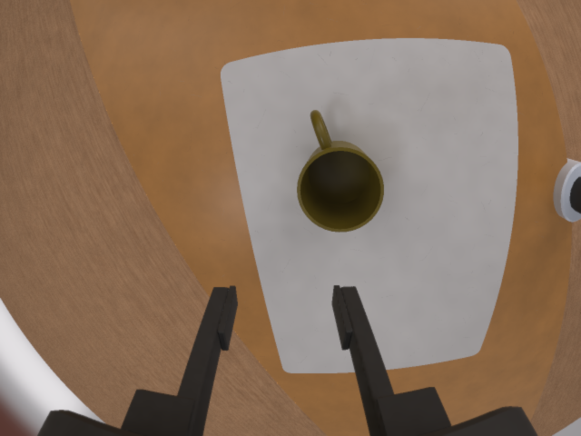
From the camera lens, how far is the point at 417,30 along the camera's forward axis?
23.2 cm

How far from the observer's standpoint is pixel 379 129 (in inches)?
11.01

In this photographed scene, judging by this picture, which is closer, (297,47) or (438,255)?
(297,47)

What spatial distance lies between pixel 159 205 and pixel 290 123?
8.53 inches

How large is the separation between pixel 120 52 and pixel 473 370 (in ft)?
2.658

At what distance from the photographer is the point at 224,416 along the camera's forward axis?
1.645 m

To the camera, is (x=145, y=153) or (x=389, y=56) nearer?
(x=389, y=56)

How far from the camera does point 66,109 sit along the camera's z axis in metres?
0.982

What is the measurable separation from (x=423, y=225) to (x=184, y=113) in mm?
329

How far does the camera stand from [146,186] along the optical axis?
1.148 ft

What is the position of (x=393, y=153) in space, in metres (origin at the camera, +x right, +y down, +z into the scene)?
(0.117, -0.073, 0.286)

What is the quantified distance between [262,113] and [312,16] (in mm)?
129

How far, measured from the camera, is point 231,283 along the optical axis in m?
0.383

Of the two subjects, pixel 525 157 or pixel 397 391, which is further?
pixel 397 391

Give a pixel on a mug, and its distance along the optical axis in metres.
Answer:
[339, 183], 0.305 metres

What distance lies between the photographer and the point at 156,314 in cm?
132.3

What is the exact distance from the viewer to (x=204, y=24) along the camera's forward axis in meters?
0.262

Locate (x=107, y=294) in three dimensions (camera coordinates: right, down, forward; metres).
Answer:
(-1.125, 0.472, 1.359)
